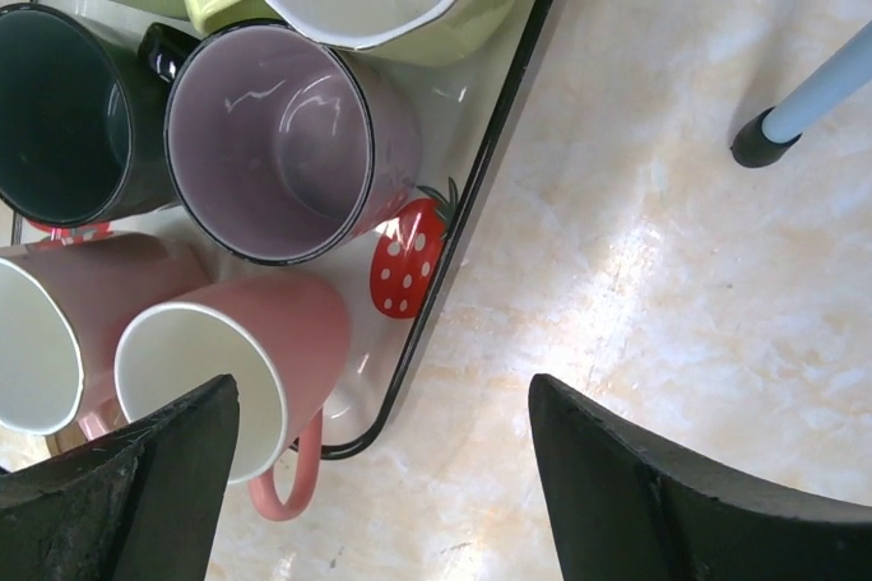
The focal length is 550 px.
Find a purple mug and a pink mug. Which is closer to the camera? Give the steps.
Purple mug: pixel (291, 124), depth ≈ 27.9 cm
Pink mug: pixel (256, 328), depth ≈ 21.6 cm
Compare the depths: 21.6 < 27.9
Answer: pink mug
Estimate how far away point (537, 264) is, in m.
0.277
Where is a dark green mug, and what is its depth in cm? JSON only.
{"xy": [61, 98], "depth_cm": 26.9}
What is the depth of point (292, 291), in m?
0.268
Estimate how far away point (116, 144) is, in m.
0.310
